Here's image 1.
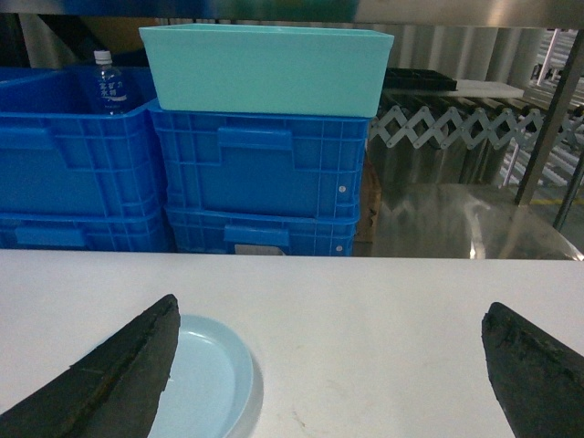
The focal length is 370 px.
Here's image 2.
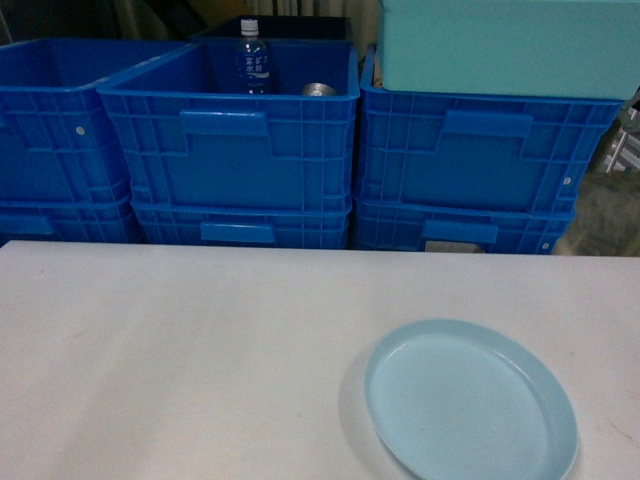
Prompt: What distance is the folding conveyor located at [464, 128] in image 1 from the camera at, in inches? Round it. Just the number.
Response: 55

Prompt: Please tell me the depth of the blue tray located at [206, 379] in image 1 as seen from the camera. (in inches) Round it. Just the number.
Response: 15

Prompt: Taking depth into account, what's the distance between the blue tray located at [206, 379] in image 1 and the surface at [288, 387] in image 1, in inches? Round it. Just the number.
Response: 3

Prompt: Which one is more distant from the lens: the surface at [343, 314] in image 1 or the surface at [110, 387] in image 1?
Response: surface at [343, 314] in image 1

